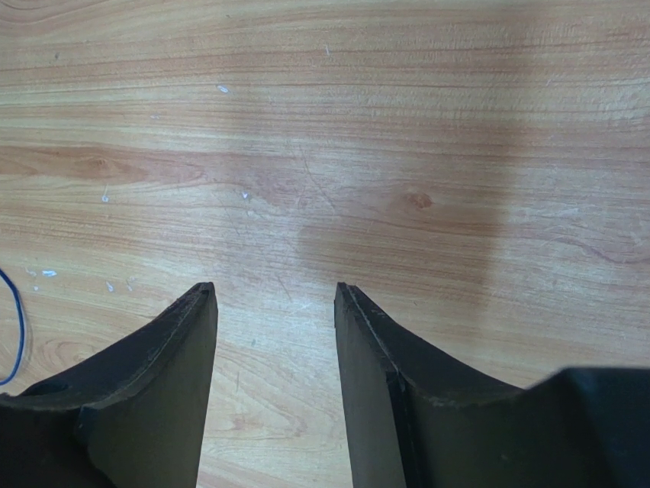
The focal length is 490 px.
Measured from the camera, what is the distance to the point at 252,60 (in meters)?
0.175

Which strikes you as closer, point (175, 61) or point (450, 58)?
point (450, 58)

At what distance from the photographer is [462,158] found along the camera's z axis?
0.160 m

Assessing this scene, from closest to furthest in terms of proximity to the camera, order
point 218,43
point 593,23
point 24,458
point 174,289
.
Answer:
point 24,458
point 593,23
point 218,43
point 174,289

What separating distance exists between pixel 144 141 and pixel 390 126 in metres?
0.100

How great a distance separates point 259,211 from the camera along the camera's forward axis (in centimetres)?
18.5

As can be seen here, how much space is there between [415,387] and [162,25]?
170 mm

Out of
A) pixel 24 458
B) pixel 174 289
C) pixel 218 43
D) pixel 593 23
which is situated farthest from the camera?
pixel 174 289

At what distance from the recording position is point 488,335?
168 millimetres

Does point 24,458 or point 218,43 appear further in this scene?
point 218,43

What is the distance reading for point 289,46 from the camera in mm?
170

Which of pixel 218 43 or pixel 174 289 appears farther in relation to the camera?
pixel 174 289

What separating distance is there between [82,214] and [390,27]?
15.2 cm

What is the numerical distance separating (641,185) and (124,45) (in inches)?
7.33

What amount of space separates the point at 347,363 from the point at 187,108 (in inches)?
4.74

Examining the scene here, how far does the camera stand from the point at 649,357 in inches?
6.11

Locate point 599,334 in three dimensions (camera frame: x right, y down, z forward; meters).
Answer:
(0.083, 0.028, 0.158)

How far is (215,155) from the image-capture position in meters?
0.186

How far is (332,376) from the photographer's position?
0.620 feet

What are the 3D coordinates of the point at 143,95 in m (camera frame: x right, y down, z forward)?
(-0.074, -0.060, 0.191)

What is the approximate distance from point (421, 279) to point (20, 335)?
0.206 metres

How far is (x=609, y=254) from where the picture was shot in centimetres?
15.3

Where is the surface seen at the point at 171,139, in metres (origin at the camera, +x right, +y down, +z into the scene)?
(-0.062, -0.042, 0.191)
